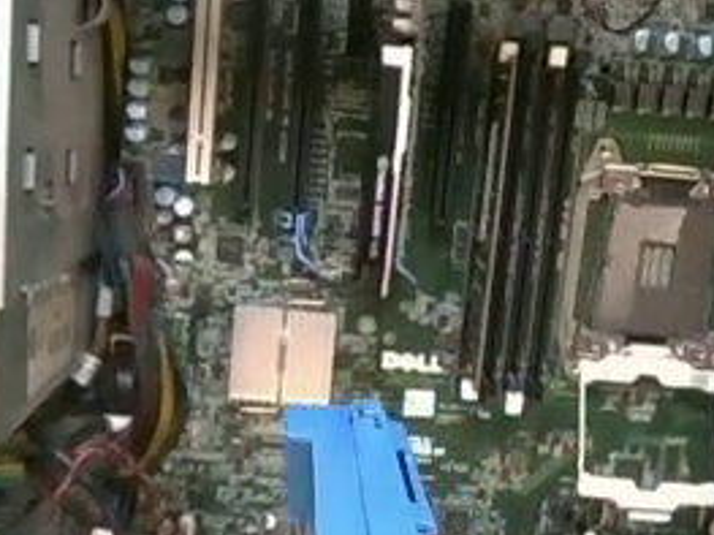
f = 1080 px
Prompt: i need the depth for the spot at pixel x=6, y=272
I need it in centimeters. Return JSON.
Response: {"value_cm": 32.2}

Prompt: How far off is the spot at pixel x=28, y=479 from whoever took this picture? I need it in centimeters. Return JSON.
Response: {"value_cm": 42.1}

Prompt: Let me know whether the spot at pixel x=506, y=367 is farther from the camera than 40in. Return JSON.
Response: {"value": false}

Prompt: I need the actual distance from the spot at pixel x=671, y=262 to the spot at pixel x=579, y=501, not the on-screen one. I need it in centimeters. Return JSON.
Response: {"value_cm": 11.4}

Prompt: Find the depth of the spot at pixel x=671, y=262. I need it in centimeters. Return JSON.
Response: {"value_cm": 48.0}

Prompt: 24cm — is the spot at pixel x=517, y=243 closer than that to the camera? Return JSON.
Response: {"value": false}

